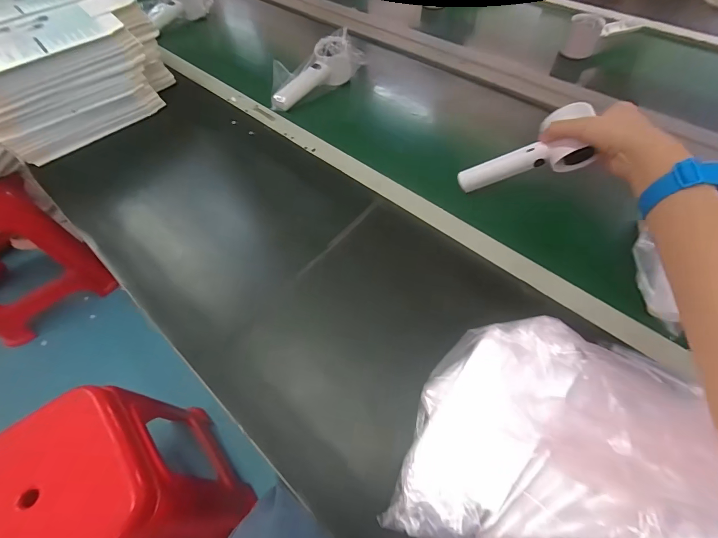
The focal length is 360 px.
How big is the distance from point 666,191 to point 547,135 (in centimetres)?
14.5

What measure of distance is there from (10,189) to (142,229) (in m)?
0.814

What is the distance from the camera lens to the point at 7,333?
102.9 centimetres

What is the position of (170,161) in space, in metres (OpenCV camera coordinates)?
(-0.302, -0.172, 0.568)

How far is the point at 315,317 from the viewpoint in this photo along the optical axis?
0.424 metres

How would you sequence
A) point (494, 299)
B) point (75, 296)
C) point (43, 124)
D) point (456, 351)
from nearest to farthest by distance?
point (456, 351), point (494, 299), point (43, 124), point (75, 296)

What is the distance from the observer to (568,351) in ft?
1.054

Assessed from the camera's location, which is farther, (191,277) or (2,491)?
(2,491)

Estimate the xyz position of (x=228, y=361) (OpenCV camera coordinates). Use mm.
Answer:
(-141, 101, 384)

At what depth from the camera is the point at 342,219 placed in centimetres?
47.5

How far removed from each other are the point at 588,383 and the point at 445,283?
0.574 feet

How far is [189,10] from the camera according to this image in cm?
79.4

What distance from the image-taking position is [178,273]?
17.48 inches

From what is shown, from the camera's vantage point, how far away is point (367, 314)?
43.2 cm

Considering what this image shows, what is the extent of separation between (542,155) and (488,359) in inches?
9.91

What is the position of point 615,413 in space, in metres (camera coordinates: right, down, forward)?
(0.215, 0.121, 0.298)

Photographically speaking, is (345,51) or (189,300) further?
(345,51)

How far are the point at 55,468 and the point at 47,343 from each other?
766 millimetres

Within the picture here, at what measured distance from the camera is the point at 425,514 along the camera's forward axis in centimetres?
27.7

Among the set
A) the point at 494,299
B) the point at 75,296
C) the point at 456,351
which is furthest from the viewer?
the point at 75,296

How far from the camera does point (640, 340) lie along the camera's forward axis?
339mm

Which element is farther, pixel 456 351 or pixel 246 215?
pixel 246 215

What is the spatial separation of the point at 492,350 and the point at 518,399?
46 millimetres
